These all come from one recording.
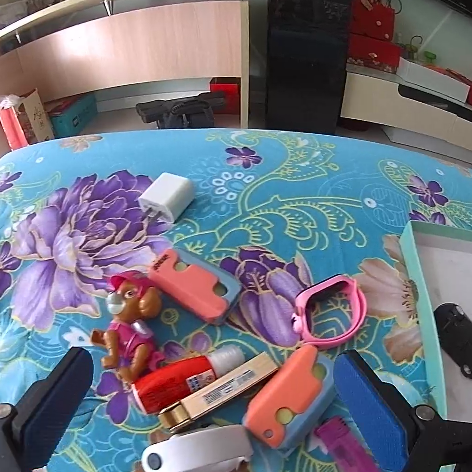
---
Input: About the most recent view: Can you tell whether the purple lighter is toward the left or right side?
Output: Right.
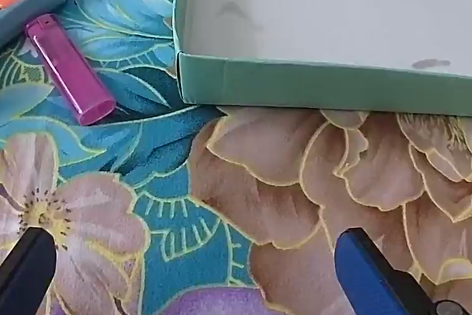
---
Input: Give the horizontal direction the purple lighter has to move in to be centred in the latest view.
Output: Right.
